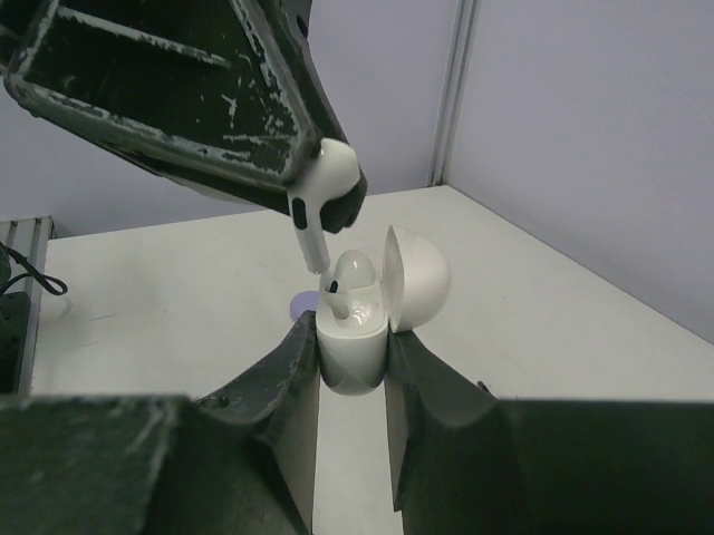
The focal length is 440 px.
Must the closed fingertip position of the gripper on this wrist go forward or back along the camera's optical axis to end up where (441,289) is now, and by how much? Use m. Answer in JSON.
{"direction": "back", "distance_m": 0.030}

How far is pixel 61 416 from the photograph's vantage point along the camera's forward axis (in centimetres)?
3.3

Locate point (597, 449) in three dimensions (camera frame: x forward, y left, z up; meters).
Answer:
(0.032, -0.018, -0.013)

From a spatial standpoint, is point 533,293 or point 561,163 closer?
point 533,293

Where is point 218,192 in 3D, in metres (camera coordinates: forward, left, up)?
(0.128, 0.042, 0.023)

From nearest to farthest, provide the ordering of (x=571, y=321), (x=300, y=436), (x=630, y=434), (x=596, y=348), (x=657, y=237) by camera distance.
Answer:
(x=630, y=434) < (x=300, y=436) < (x=596, y=348) < (x=571, y=321) < (x=657, y=237)

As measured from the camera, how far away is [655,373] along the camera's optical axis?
47.0 cm

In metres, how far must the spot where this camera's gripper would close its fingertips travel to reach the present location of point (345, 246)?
0.500

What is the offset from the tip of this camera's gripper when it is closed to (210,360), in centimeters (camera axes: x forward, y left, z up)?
(28.2, 14.7, -7.2)

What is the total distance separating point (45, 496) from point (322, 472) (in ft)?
1.128

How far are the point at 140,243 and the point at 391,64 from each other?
52.6cm

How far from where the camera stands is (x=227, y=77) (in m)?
0.096

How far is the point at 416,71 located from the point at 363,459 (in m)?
0.709

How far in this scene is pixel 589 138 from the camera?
63.9 cm

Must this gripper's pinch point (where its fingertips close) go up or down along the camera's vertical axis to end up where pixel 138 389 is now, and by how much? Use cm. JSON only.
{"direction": "down", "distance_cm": 9.1}

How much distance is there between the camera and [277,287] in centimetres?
54.6

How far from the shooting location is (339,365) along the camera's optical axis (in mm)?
116

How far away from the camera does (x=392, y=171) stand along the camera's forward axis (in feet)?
2.982

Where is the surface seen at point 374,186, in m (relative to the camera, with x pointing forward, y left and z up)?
(0.910, -0.033, 0.176)

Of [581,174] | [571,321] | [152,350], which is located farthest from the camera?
[581,174]

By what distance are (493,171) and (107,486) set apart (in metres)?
0.861

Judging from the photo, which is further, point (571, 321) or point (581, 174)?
point (581, 174)

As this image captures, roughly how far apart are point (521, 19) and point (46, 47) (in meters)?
0.771

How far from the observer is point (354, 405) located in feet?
1.311

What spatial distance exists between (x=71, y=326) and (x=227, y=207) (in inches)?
14.65

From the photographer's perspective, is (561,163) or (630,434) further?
(561,163)

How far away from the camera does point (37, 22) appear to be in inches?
4.12
